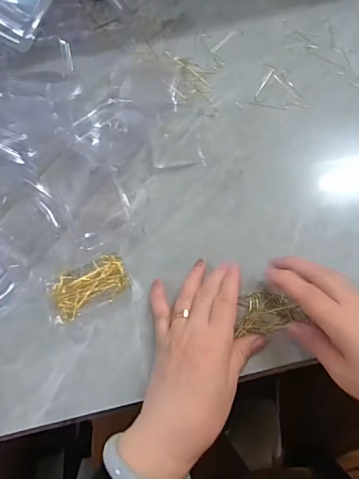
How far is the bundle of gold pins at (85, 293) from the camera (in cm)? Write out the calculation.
Edge pixels: (52, 306), (125, 266)
Real size: about 8.0 cm
Apparent size = sqrt((125 - 52)^2 + (306 - 266)^2) = 83 px
Focal length: about 400 px
Distance = focal length * real size / apparent size = 400 * 8.0 / 83 = 38.6 cm
